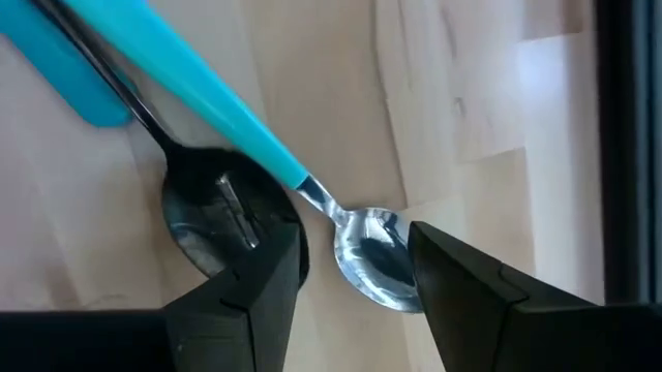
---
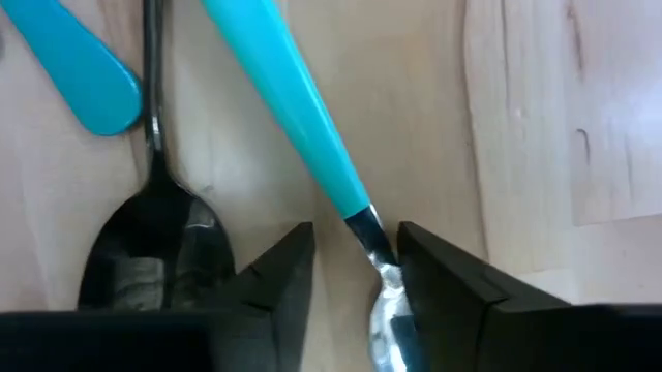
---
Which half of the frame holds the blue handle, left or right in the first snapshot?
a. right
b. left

b

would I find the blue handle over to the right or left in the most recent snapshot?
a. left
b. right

a

